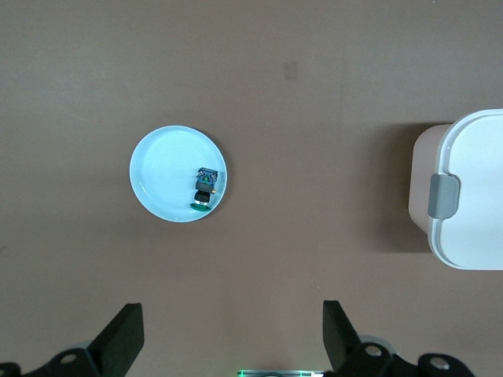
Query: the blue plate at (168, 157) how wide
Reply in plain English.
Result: I'd estimate 18.4 cm.
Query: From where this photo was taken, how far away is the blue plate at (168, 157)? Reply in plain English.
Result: Its depth is about 57.9 cm.
